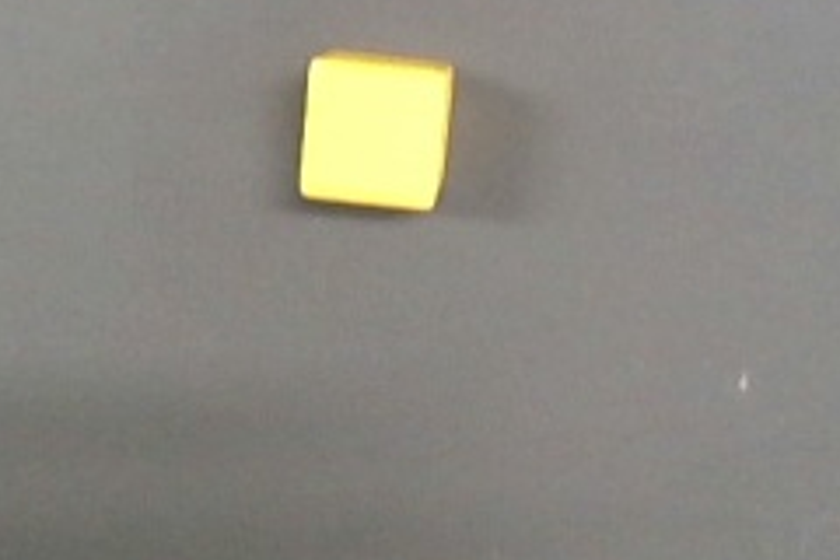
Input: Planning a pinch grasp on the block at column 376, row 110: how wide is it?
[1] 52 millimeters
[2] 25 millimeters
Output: 1
